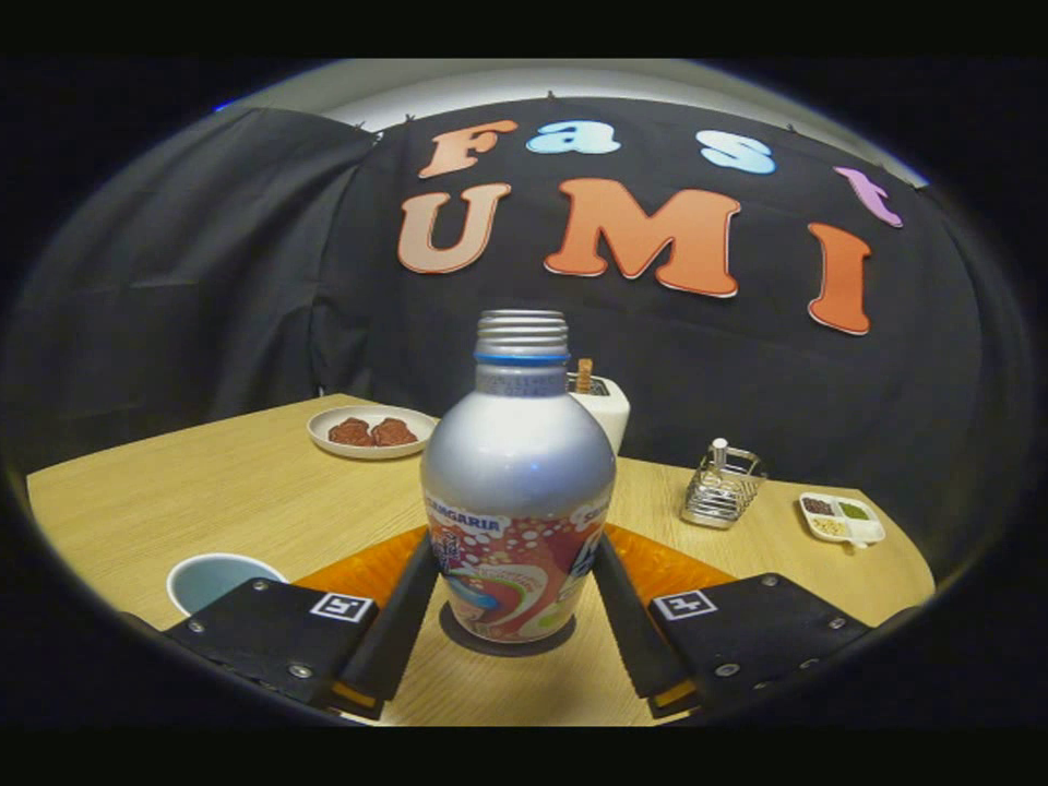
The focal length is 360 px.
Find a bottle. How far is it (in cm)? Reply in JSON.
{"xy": [519, 491], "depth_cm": 9.5}
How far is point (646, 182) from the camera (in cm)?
53.2
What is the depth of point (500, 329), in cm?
10.2
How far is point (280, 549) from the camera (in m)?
0.240
